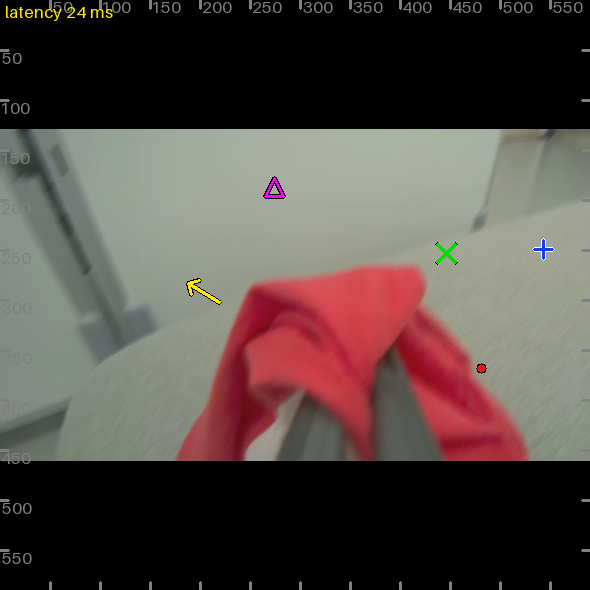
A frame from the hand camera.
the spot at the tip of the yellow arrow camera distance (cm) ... 66
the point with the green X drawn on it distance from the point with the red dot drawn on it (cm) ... 22
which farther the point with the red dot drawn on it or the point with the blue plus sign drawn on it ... point with the blue plus sign drawn on it
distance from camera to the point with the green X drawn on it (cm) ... 44
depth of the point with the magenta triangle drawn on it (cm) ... 64
